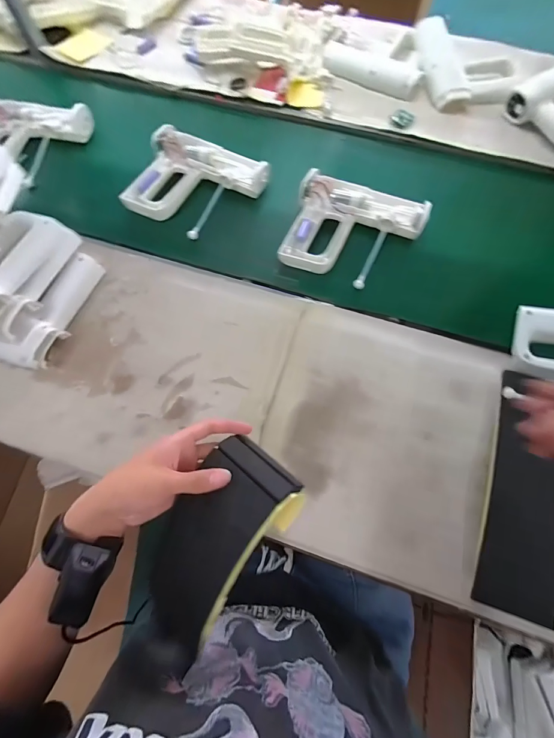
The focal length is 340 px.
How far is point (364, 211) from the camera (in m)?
0.552
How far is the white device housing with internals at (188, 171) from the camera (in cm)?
61.8
